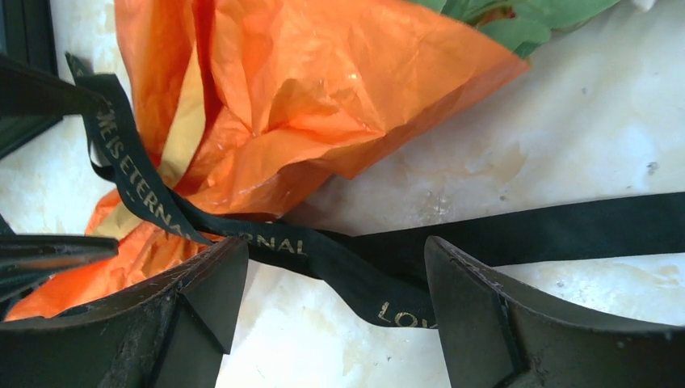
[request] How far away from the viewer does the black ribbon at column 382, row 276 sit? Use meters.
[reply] Roughly 0.158 m from the viewpoint.
